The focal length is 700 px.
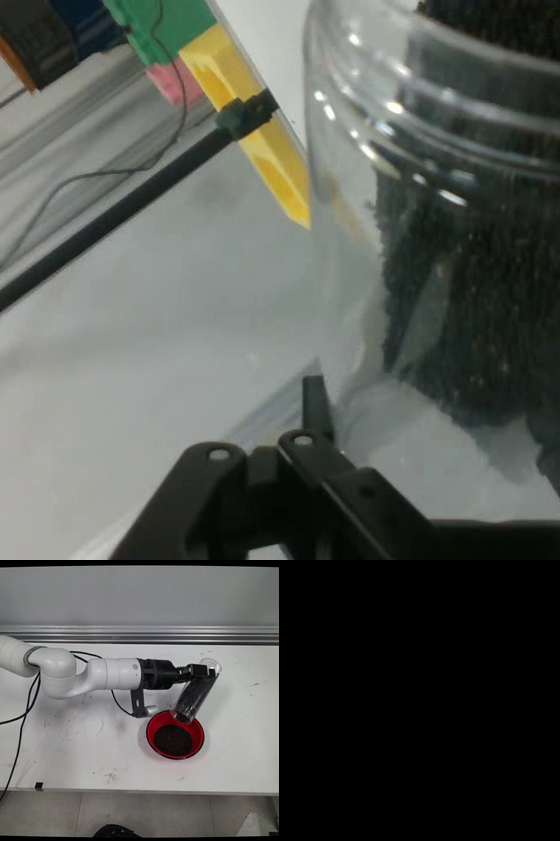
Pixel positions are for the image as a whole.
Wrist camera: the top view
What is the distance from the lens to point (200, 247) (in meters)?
1.45

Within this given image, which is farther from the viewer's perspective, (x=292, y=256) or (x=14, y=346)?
(x=14, y=346)

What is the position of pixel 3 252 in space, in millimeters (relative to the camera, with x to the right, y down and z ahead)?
(-765, -76, 2007)

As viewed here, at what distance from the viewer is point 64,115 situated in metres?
2.60

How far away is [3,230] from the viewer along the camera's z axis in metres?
2.12

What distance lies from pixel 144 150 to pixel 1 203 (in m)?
0.55

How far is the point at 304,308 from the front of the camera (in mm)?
1155

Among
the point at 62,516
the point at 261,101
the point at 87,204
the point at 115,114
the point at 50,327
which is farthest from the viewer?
the point at 115,114

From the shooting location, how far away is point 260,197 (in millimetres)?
1474

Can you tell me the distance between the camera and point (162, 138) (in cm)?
205.5

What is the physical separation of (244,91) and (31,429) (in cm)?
76.3

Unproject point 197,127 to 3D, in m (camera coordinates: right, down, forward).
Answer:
(-0.225, -0.418, 1.951)

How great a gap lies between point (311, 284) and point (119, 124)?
4.367 feet

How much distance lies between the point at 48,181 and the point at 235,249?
1.08 m

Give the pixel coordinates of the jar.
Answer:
[500,223]

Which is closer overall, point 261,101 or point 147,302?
point 261,101

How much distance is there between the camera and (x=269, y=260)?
1.30 m

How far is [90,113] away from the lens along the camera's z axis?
249.4cm
